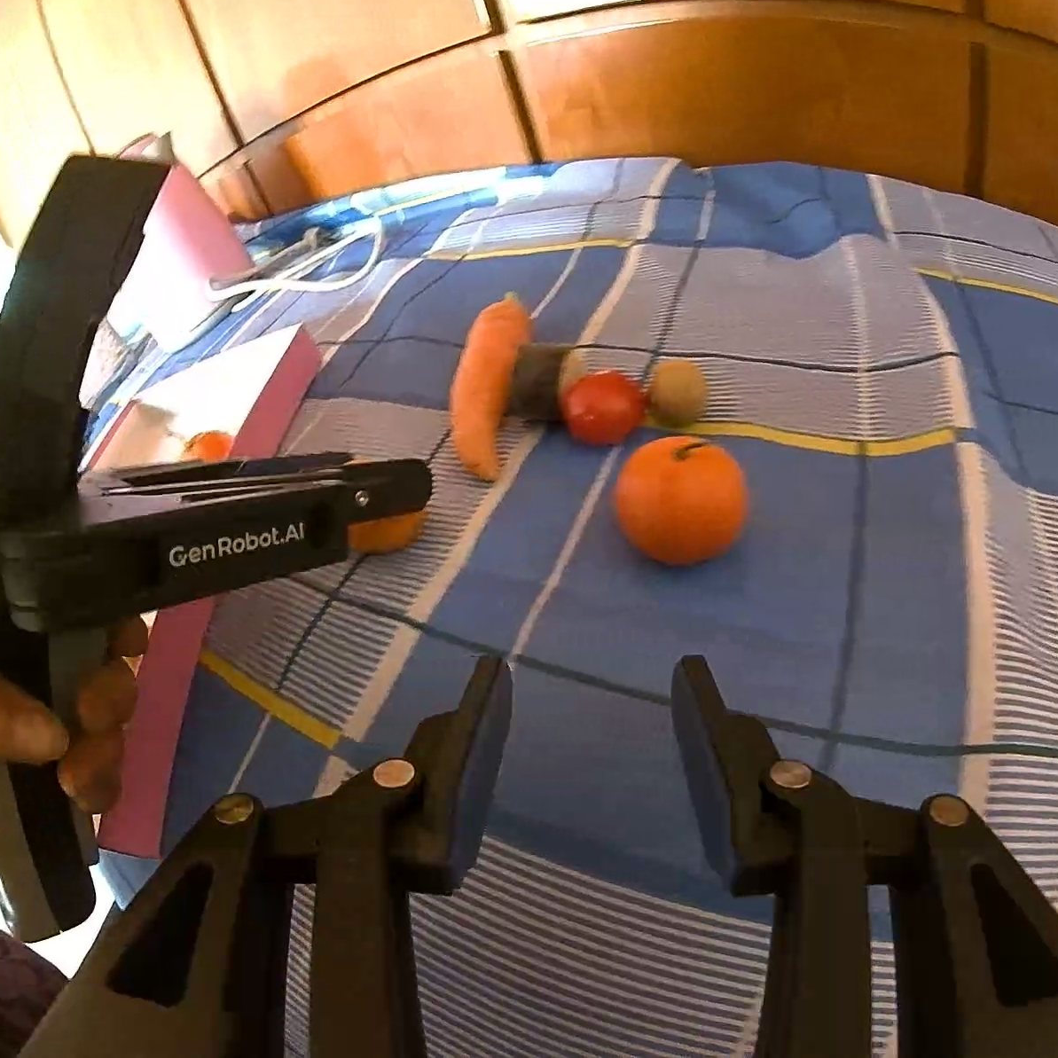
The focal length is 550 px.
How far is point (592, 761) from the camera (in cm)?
13.6
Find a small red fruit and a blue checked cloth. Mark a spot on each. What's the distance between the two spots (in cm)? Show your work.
Small red fruit: pixel (604, 407), depth ≈ 20.0 cm
Blue checked cloth: pixel (1018, 571), depth ≈ 13.4 cm
Offset in the image plane ≈ 14.4 cm
Depth offset = 20.0 - 13.4 = 6.6 cm
Straight-line distance = √(offset in the image plane² + depth offset²) = √(14.4² + 6.6²) = 15.8 cm
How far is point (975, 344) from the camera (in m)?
0.210
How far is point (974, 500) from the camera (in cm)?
14.6
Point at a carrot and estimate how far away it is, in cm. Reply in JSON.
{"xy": [501, 327], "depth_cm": 24.4}
